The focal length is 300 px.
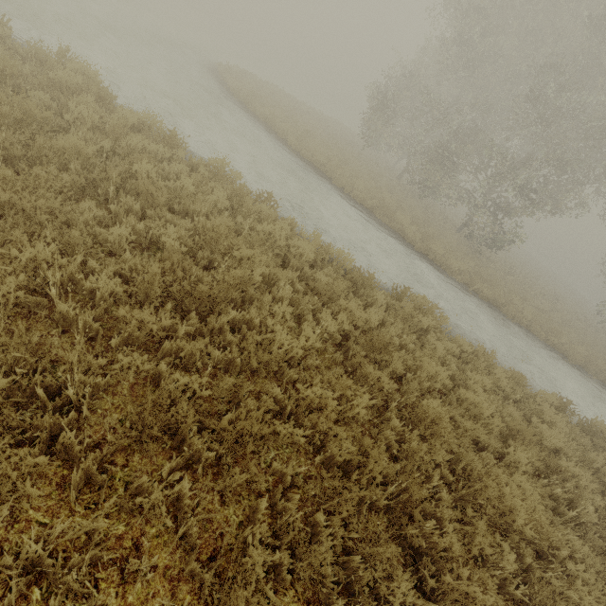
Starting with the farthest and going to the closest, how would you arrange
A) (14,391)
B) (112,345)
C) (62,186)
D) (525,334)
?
(525,334) → (62,186) → (112,345) → (14,391)

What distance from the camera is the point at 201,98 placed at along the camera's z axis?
45.0ft

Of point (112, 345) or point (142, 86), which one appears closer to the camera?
point (112, 345)

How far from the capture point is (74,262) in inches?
137

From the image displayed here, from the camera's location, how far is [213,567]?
8.05 feet

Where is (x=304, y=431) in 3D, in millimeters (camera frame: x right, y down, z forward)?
(18, 1604, 3787)

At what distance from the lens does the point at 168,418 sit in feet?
9.24

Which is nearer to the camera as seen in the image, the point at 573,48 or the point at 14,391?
the point at 14,391

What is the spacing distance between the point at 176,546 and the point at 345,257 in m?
6.10

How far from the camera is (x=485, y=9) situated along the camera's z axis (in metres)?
16.0

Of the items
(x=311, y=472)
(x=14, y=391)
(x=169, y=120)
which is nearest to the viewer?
(x=14, y=391)

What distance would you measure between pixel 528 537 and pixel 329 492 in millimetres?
3203

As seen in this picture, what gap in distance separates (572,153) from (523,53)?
6.03 meters

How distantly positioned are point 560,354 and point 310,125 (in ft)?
66.6

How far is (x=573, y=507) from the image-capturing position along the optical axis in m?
5.52

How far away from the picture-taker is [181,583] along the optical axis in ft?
7.84

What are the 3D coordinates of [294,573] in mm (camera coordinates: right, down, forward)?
(-82, 2478, 2777)

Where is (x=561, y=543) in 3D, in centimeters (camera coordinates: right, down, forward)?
(393, 364, 459)

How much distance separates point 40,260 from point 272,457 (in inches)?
132

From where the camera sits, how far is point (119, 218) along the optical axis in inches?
182

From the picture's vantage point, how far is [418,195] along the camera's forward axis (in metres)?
22.9

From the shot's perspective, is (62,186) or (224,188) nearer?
(62,186)
